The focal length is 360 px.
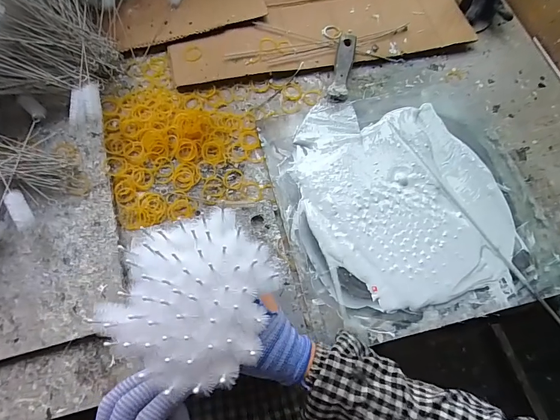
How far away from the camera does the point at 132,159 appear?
49.6 centimetres

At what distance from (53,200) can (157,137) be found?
15.8cm

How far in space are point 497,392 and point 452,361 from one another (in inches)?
5.10

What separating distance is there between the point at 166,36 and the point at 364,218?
0.415 meters

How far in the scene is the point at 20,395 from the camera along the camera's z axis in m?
0.392

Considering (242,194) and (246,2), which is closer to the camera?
(242,194)

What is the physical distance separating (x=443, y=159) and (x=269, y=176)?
249mm

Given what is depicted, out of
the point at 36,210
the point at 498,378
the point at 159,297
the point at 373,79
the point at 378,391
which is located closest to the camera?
the point at 159,297

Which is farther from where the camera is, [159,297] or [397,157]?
[397,157]

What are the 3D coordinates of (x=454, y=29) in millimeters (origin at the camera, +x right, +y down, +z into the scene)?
(279, -289, 577)

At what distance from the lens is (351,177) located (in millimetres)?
495

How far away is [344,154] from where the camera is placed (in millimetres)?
508

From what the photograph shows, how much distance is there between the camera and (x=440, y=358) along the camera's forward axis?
1.058 meters

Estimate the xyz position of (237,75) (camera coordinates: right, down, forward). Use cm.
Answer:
(-6.5, -20.7, 54.7)

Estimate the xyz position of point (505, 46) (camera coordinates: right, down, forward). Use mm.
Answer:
(369, -268, 591)

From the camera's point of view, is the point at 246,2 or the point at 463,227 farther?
the point at 246,2

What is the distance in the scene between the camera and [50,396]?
39.3 cm

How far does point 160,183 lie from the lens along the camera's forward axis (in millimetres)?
489

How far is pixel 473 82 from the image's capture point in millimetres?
570

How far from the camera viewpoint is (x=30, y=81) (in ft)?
1.525

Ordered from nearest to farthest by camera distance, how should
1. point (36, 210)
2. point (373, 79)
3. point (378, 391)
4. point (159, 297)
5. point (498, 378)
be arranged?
point (159, 297), point (378, 391), point (36, 210), point (373, 79), point (498, 378)

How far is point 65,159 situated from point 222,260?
344mm

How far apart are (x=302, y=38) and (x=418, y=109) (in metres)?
0.215
